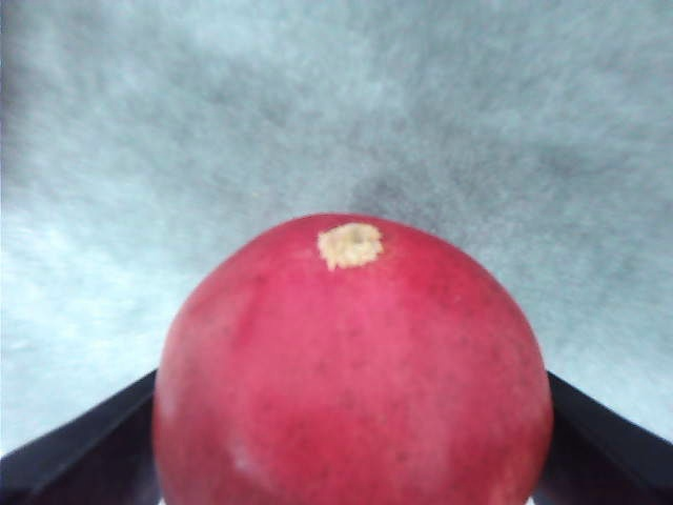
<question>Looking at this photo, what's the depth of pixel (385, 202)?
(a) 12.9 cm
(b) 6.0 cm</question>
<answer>a</answer>
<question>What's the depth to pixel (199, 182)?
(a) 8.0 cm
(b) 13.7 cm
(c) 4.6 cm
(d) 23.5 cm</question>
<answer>b</answer>
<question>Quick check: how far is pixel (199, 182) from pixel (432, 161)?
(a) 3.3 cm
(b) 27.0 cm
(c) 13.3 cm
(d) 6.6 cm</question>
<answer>d</answer>
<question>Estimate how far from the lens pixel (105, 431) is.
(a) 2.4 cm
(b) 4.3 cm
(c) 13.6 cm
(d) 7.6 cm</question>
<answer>d</answer>
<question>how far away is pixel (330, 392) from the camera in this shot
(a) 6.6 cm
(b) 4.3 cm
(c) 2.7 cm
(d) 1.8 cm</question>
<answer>a</answer>
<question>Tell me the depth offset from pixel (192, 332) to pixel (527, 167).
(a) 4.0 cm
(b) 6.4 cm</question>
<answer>a</answer>
